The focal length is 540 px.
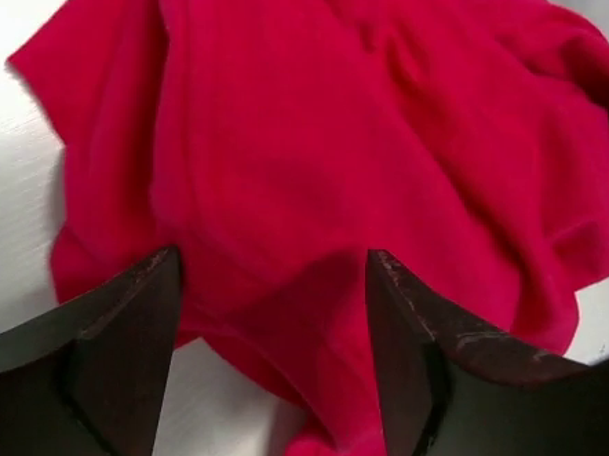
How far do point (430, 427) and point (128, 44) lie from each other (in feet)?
0.451

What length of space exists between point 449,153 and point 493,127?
0.020 meters

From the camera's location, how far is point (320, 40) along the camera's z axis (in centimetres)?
14.8

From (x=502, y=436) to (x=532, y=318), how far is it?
0.169 m

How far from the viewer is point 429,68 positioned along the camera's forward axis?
178 millimetres

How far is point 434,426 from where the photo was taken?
0.246 feet

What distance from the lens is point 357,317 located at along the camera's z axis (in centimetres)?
16.0

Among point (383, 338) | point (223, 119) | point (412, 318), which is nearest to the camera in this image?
point (412, 318)

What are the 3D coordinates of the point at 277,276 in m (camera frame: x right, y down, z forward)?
(-0.007, 0.013, 0.147)

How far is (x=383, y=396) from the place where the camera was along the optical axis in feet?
0.383

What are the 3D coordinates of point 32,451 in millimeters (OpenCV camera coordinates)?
(-33, 27, 66)

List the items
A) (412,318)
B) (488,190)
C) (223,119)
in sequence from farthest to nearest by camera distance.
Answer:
1. (488,190)
2. (223,119)
3. (412,318)

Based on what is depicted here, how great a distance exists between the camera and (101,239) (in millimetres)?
155

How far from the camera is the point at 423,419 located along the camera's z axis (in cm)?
7.9

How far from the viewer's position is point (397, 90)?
0.587 feet

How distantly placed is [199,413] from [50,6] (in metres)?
0.149

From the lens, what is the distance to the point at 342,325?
15.8cm

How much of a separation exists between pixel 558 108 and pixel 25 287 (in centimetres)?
18.9

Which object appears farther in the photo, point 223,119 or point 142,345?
point 223,119

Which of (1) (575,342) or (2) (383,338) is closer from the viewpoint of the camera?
(2) (383,338)

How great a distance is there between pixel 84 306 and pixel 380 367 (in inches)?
2.43

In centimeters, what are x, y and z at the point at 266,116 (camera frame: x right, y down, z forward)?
(-1.0, -3.0, 14.4)

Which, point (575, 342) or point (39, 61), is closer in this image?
point (39, 61)
